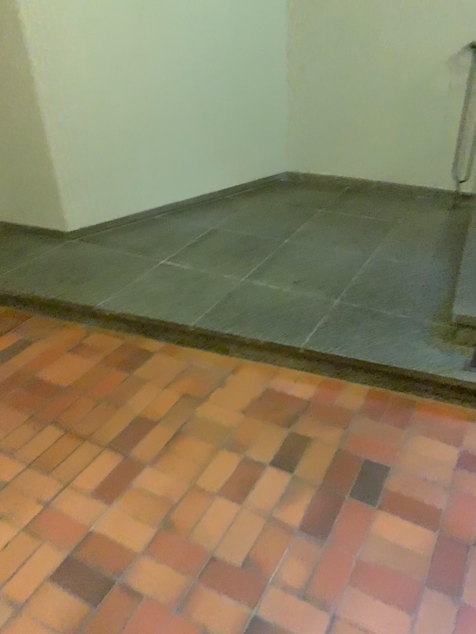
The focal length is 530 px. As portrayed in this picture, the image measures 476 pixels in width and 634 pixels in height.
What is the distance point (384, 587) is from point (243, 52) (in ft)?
11.3

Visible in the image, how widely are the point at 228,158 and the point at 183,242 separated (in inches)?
40.7

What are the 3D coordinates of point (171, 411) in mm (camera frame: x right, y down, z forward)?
(-281, 431, 2254)

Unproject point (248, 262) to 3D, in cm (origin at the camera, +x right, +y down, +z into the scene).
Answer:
(6, -28, 308)

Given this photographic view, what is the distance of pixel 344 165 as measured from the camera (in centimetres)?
414

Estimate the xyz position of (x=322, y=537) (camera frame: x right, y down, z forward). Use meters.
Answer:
(0.27, 0.73, 1.70)

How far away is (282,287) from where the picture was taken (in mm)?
2809

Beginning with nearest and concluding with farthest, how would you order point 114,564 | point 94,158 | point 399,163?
point 114,564 → point 94,158 → point 399,163

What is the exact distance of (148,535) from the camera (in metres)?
1.73

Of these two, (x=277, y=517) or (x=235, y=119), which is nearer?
(x=277, y=517)

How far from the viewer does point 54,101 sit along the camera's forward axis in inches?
121

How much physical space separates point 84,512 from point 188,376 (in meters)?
0.80

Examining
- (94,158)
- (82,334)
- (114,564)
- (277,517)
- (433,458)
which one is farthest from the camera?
(94,158)

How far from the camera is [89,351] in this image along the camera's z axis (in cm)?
264

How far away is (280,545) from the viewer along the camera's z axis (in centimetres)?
168

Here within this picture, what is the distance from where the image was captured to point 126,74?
10.7 ft

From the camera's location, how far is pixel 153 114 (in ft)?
11.5

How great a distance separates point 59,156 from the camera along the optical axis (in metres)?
3.21

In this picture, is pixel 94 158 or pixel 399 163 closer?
pixel 94 158

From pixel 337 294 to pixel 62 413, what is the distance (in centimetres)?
145

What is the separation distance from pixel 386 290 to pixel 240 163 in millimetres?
1881

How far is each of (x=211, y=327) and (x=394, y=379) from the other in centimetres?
87
